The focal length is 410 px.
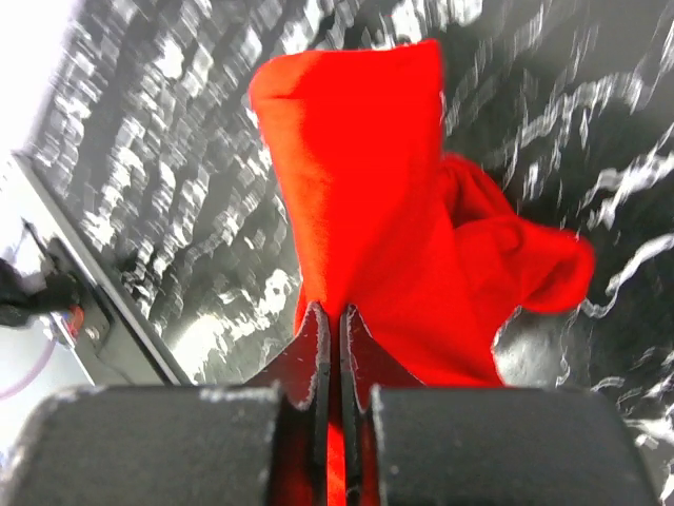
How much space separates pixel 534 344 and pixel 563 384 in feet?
0.12

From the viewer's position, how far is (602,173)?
0.29 metres

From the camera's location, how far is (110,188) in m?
0.57

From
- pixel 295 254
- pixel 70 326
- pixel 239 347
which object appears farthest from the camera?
pixel 70 326

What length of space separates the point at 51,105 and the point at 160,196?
29.8 cm

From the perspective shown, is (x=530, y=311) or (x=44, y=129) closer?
(x=530, y=311)

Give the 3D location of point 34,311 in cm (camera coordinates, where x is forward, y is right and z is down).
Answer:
(55.9, -42.1, 7.4)

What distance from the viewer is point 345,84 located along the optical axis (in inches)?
6.71

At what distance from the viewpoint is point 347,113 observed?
0.546 feet

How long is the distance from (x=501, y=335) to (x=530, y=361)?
28 mm

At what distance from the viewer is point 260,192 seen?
44.0 centimetres

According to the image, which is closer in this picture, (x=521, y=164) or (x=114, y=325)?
(x=521, y=164)

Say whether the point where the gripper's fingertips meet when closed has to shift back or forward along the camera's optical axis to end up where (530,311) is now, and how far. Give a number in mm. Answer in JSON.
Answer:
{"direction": "forward", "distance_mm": 167}

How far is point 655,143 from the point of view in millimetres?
272

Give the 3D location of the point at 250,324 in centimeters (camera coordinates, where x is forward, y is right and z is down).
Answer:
(45.7, -10.1, 7.4)

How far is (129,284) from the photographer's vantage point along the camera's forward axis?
0.56 m

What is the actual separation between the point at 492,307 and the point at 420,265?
0.375 feet

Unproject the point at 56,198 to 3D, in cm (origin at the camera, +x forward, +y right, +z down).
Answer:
(64.3, -44.9, -9.3)

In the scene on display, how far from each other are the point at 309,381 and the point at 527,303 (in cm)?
25.1

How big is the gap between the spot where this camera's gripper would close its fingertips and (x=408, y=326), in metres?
0.03

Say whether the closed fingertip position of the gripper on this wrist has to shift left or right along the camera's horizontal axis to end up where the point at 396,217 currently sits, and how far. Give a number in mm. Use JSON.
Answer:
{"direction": "right", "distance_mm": 23}

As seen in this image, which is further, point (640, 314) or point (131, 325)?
point (131, 325)

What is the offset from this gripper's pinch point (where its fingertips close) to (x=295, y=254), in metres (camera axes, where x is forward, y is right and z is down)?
(0.273, -0.045, -0.022)

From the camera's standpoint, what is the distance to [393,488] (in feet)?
0.10

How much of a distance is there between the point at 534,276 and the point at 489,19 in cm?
20.4

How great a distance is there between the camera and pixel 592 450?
0.03 meters

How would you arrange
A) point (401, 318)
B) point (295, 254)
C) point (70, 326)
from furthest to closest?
point (70, 326), point (295, 254), point (401, 318)
